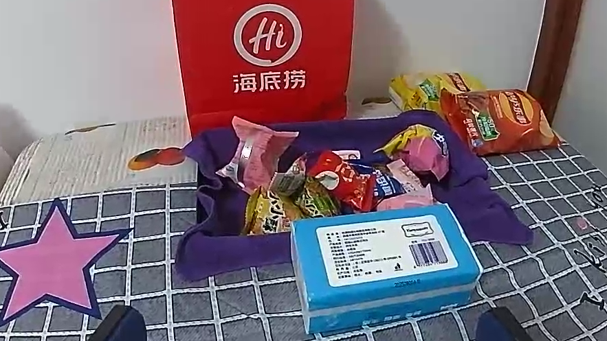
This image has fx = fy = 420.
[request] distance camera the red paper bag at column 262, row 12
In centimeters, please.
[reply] 47.8 centimeters, roughly.
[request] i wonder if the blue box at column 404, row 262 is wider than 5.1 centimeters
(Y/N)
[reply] Y
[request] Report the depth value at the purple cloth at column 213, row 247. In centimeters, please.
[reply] Approximately 39.2 centimeters.
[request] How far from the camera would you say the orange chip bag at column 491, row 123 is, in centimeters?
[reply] Approximately 57.0 centimeters.
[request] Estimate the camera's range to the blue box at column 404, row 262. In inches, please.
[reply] That's 13.7 inches.
